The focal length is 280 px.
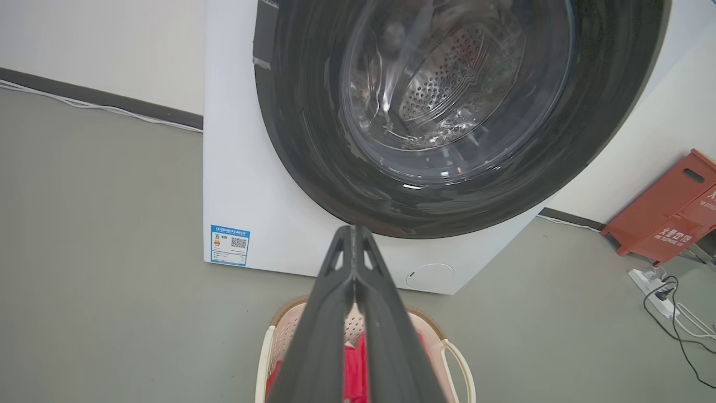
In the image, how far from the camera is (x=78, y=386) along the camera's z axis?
0.35 meters

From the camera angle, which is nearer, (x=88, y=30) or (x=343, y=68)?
(x=343, y=68)

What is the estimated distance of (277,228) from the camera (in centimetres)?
48.6

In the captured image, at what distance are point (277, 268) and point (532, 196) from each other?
0.49m

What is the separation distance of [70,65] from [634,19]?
1.22 metres

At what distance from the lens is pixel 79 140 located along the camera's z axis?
0.69 metres

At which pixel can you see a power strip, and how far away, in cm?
(651,277), 97.3 cm

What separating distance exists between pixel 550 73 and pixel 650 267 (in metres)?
1.38

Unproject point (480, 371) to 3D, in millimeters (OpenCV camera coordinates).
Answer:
(269, 382, 571)

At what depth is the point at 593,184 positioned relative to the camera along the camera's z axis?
1.03 m

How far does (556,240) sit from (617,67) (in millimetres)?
925

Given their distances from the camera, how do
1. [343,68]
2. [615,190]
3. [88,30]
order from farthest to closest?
[615,190]
[88,30]
[343,68]

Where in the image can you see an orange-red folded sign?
[666, 212]

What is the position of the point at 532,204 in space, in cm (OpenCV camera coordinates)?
(29.3, 1.7, 44.3)

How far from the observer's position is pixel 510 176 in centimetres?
42.4

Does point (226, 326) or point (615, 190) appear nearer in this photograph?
point (226, 326)

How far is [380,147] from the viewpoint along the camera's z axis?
41.2 centimetres

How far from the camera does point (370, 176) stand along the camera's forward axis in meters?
0.41

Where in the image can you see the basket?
(458,357)

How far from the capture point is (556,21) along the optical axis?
0.31 metres
